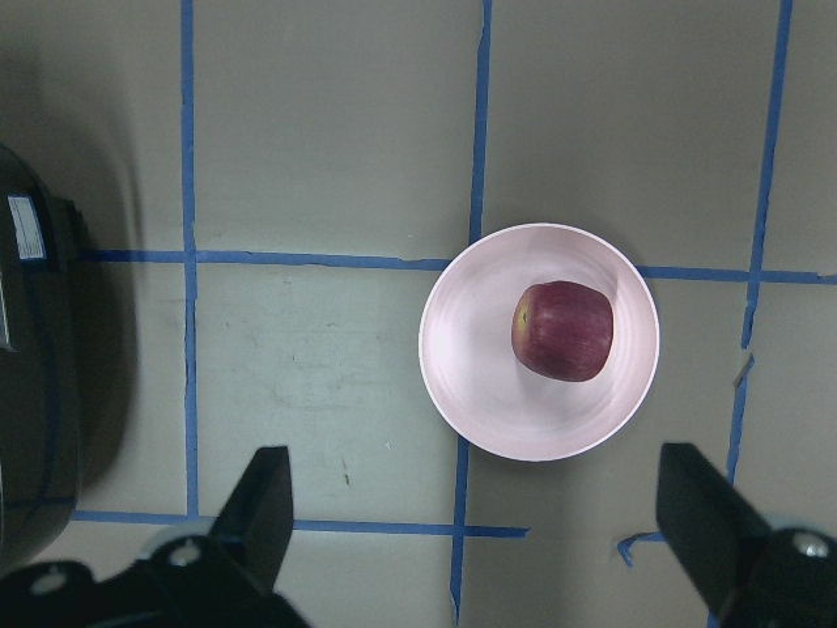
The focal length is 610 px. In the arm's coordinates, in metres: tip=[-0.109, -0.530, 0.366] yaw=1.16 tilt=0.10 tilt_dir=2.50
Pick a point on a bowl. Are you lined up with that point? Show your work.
Bowl: pixel (515, 412)
Going straight down, the gripper lands at: (443, 310)
Offset right in the image ≈ 0.062 m
Offset up in the image ≈ -0.089 m
Image right, in the arm's axes = (cos(yaw), sin(yaw)) = (cos(1.16), sin(1.16)) = (0.399, 0.917)
Image up, in the arm's axes = (-sin(yaw), cos(yaw)) = (-0.917, 0.399)
Move = offset right × image right + offset up × image up = 0.062 × (0.399, 0.917) + (-0.089) × (-0.917, 0.399) = (0.106, 0.021) m
New position = tip + move = (-0.109, -0.530) + (0.106, 0.021) = (-0.003, -0.509) m
Distance to move = √(0.106² + 0.021²) = 0.108 m
Lined up (within 0.02 m)? 0.108 ≥ 0.02, so no
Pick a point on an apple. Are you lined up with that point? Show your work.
Apple: pixel (563, 323)
Going straight down, the gripper lands at: (443, 310)
Offset right in the image ≈ 0.084 m
Offset up in the image ≈ -0.003 m
Image right, in the arm's axes = (cos(yaw), sin(yaw)) = (cos(1.16), sin(1.16)) = (0.399, 0.917)
Image up, in the arm's axes = (-sin(yaw), cos(yaw)) = (-0.917, 0.399)
Move = offset right × image right + offset up × image up = 0.084 × (0.399, 0.917) + (-0.003) × (-0.917, 0.399) = (0.036, 0.076) m
New position = tip + move = (-0.109, -0.530) + (0.036, 0.076) = (-0.073, -0.454) m
Distance to move = √(0.036² + 0.076²) = 0.084 m
Lined up (within 0.02 m)? 0.084 ≥ 0.02, so no
